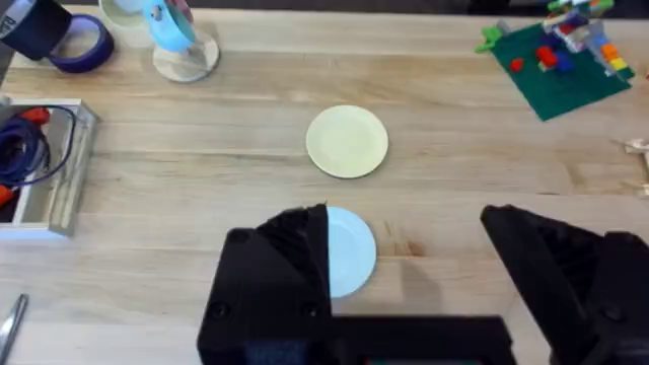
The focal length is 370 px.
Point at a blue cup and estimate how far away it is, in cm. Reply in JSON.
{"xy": [170, 24], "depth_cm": 45.9}
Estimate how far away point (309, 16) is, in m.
0.62
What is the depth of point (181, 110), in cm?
54.8
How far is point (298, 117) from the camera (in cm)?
54.4
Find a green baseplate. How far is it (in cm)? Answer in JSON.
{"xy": [556, 93], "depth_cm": 55.5}
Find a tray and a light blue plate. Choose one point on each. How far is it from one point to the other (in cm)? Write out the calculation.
Tray: pixel (70, 166), depth ≈ 50.2 cm
Light blue plate: pixel (353, 251), depth ≈ 46.8 cm
Difference across the image ≈ 39.7 cm
Depth difference = 50.2 - 46.8 = 3.4 cm
Distance = sqrt(difference across the image^2 + depth difference^2) = sqrt(39.7^2 + 3.4^2) = 39.8 cm
